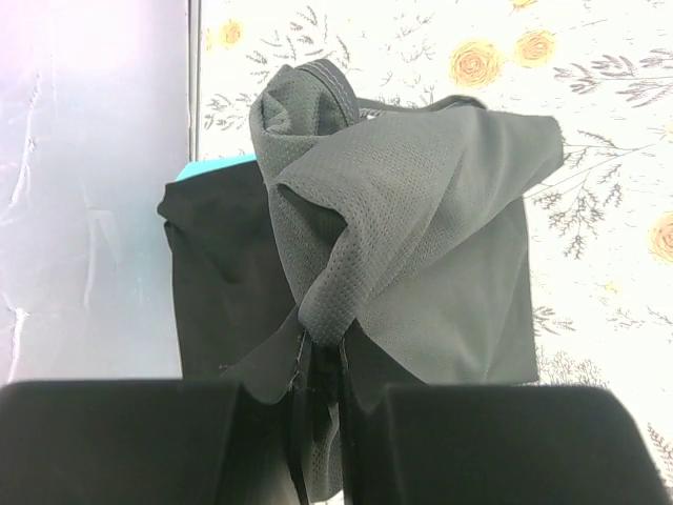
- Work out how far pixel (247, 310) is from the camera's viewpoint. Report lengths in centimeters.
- 33.1 cm
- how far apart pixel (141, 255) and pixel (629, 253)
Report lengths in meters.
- 0.393 m
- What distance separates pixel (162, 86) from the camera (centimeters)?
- 40.7 cm
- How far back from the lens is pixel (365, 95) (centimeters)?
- 33.3 cm
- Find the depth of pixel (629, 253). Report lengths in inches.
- 10.7 in
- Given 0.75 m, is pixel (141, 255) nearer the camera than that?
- yes
